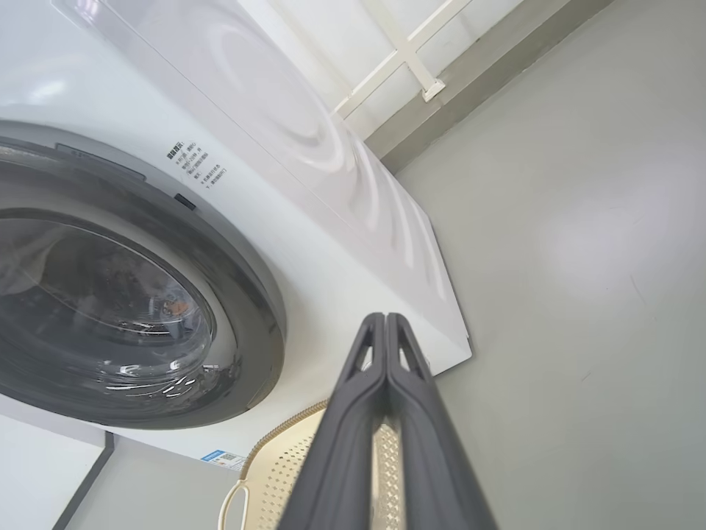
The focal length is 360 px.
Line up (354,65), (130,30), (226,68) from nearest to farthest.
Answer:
(130,30), (226,68), (354,65)

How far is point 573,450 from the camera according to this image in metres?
0.383

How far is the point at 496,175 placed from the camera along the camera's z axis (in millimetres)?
772

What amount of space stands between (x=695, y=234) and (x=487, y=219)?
13.45 inches

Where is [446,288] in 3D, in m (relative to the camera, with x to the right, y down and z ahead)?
(0.160, 0.041, 0.608)

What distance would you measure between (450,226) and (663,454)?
1.789ft

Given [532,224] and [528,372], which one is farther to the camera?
[532,224]

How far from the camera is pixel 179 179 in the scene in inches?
13.56

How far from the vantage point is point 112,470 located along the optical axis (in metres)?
1.415

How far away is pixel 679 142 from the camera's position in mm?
497

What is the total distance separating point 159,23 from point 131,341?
44.9 cm

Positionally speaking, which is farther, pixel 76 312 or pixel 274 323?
pixel 76 312

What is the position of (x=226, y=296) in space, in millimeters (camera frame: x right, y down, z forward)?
(-132, 33, 383)

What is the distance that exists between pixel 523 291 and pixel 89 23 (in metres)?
0.595

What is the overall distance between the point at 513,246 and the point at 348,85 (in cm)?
78.1

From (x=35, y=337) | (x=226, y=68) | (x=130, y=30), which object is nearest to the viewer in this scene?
(x=130, y=30)

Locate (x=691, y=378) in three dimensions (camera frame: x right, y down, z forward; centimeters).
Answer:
(34.9, 11.8, 34.0)

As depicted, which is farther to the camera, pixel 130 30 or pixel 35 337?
pixel 35 337

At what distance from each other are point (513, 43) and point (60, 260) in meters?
1.088

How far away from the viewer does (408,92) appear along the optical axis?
3.752 ft

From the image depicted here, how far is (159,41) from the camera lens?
0.327 meters

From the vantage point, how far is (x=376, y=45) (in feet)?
3.429

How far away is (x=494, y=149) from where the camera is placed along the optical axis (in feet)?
2.745
